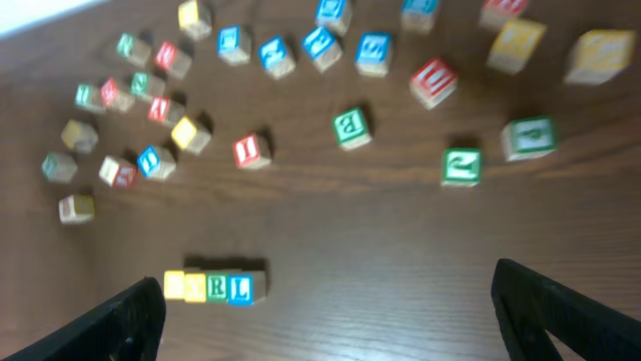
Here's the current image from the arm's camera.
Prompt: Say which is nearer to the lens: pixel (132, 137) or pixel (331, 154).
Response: Pixel (331, 154).

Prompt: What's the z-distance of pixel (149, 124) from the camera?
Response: 18.3 inches.

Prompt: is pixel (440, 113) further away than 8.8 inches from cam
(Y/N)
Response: Y.

